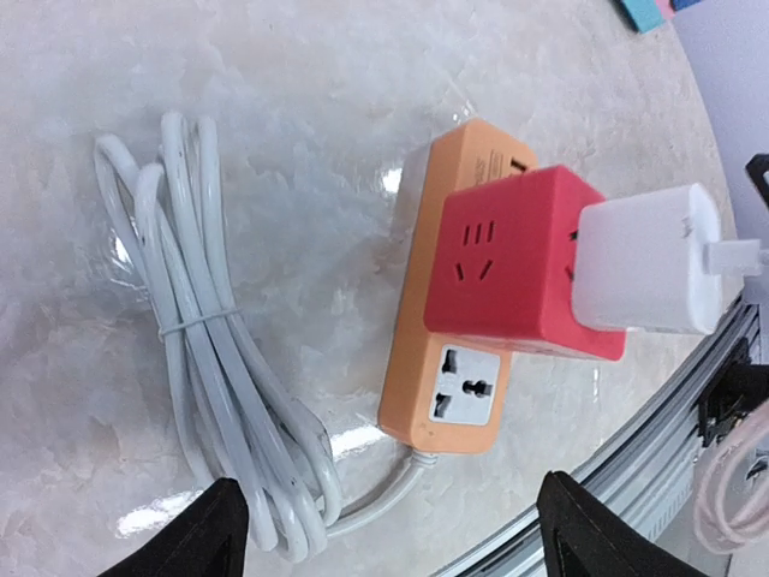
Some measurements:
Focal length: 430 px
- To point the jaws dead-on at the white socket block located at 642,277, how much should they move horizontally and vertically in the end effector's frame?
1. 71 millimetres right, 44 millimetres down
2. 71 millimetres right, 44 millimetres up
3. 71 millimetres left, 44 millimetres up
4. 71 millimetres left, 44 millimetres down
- 2. 71 millimetres right, 44 millimetres up
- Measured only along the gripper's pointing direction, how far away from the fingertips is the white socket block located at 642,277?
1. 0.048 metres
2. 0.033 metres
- 2. 0.033 metres
